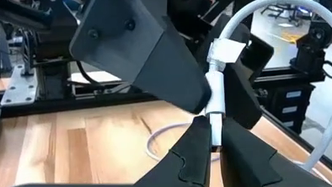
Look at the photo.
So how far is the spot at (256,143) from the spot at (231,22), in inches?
About 2.3 in.
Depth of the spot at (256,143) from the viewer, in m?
0.079 m, roughly.
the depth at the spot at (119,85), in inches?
Looks like 21.4 in.
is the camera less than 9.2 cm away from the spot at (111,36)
Nope
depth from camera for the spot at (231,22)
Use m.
0.116 m from the camera.
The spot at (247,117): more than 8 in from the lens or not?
Nope
